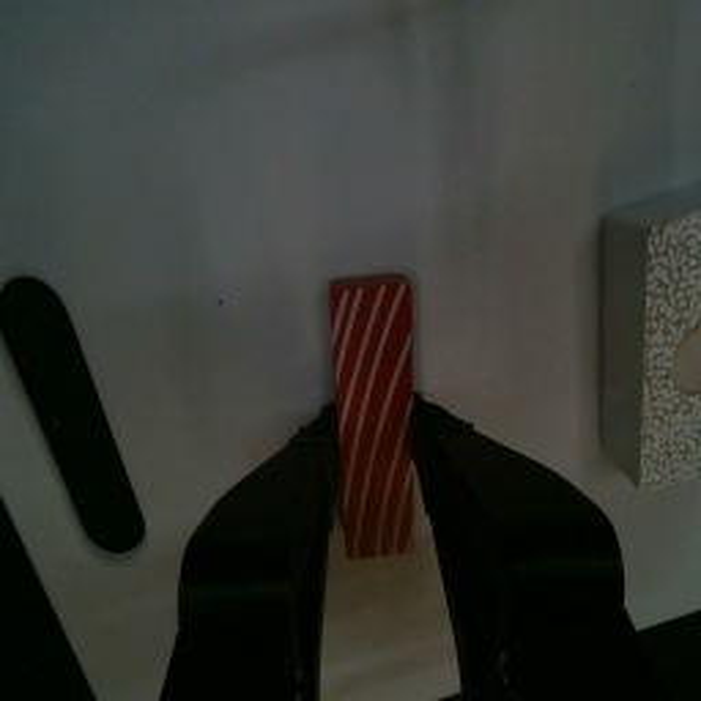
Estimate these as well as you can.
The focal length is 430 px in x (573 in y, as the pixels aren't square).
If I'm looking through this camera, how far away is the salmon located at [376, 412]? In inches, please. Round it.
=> 5 in
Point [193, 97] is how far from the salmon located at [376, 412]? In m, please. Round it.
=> 0.08 m
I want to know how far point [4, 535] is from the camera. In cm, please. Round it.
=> 14 cm
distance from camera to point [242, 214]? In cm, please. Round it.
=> 12 cm
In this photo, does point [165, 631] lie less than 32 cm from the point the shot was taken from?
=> yep
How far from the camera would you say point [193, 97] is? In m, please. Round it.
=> 0.12 m
